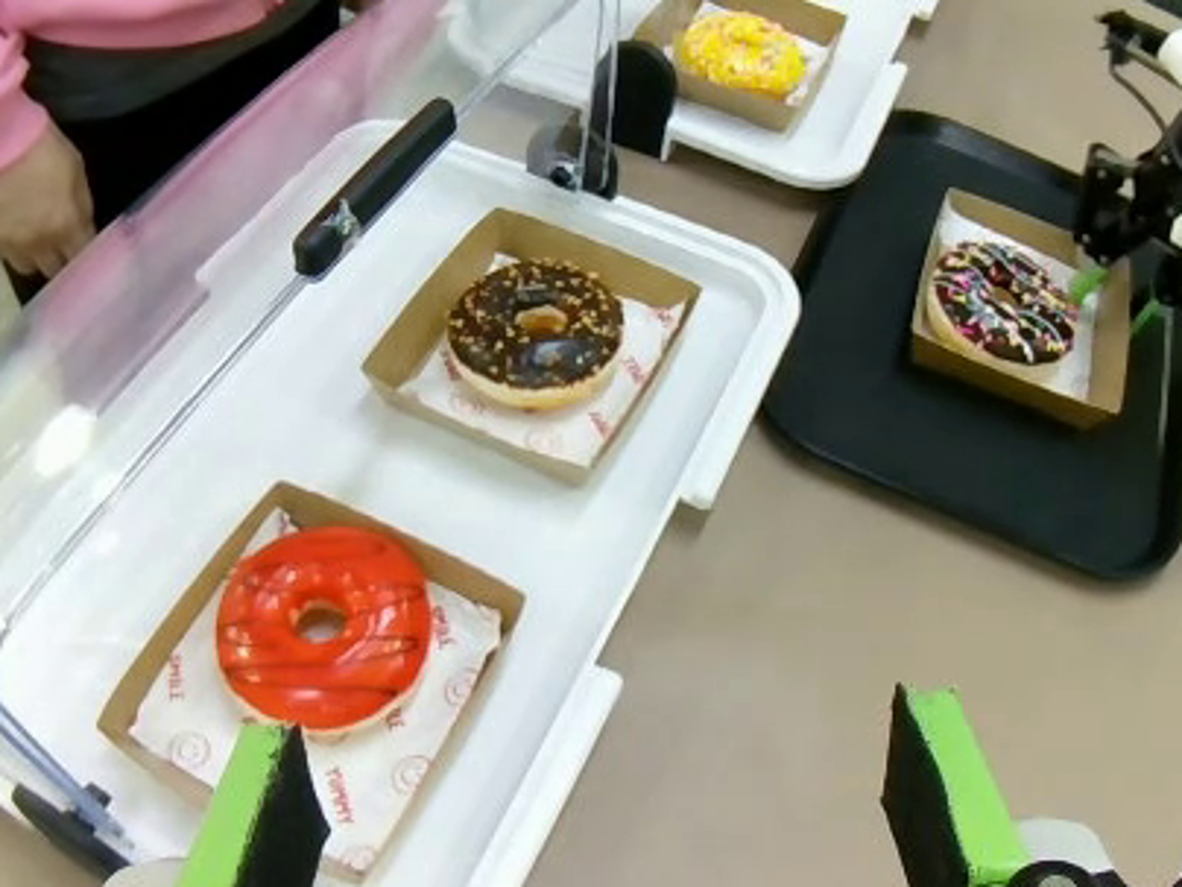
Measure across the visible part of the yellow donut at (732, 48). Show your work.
Physical span ≈ 9.0 cm
Edges: (678, 37), (802, 63)
Span in the image = √((802 − 678)² + (63 − 37)²) = 127 px
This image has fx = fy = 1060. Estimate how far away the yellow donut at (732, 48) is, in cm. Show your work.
Depth = focal length × physical span / span in the image = 1060 × 9.0 / 127 = 75.1 cm
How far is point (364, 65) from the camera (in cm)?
41.5
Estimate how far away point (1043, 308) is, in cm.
58.5
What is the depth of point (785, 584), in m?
0.499
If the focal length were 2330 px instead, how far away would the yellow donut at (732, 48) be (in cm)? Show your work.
Depth = focal length × physical span / span in the image = 2330 × 9.0 / 127 = 165.1 cm
